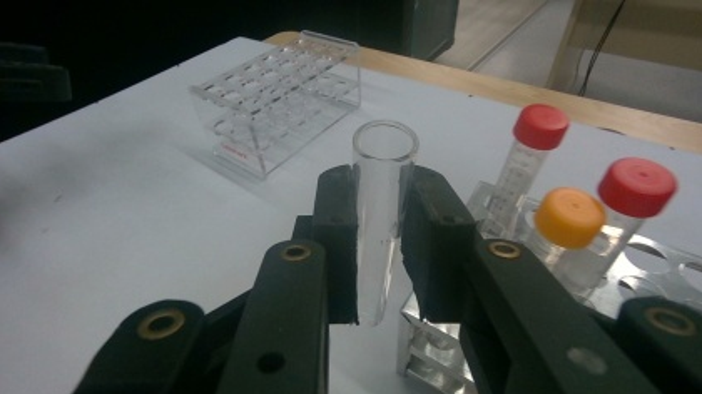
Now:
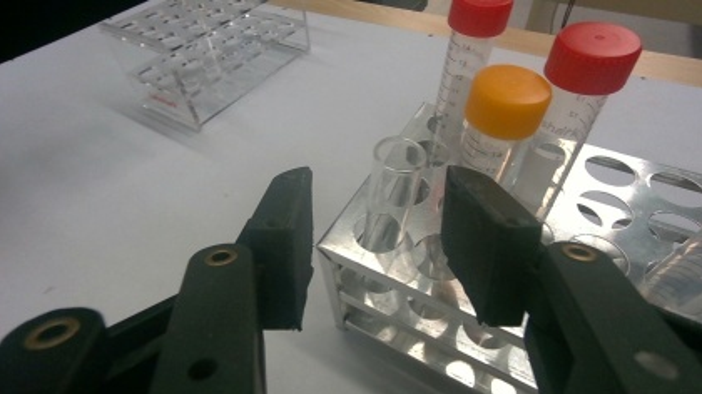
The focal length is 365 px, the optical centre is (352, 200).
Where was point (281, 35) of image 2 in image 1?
[338, 95]
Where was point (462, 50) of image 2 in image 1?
[523, 156]
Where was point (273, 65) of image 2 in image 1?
[328, 120]
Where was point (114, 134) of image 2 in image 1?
[189, 178]
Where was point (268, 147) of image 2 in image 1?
hidden
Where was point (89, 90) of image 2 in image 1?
[164, 135]
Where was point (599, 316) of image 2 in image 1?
on the gripper
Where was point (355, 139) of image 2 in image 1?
hidden
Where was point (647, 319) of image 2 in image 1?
on the gripper
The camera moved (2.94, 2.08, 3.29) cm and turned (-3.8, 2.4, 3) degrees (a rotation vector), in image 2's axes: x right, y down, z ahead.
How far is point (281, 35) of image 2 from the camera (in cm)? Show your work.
Match in image 1: (338, 95)
Lens distortion: small
Corrected for the turn = (338, 95) rotated by (3.8, -2.4, -3) degrees = (316, 69)
Disparity in x = 316 - 281 = 35 px
Pixels from centre = 316 - 352 = -36 px
Depth = (focal length · move right - pixels from centre · move ahead) / disparity = (365 · 2.94 - (-36) · 3.29) / 35 = (1073.1 - (-118.44)) / 35 = 1191.54 / 35 = 34.0 cm
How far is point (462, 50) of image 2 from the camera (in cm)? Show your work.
Match in image 1: (523, 156)
Lens distortion: small
Corrected for the turn = (523, 156) rotated by (3.8, -2.4, -3) degrees = (503, 124)
Disparity in y = 124 - 50 = 74 px
Pixels from centre = 124 - 200 = -76 px
Depth = (focal length · move down - pixels from centre · move ahead) / disparity = (365 · 2.08 - (-76) · 3.29) / 74 = (759.2 - (-250.04)) / 74 = 1009.24 / 74 = 13.6 cm
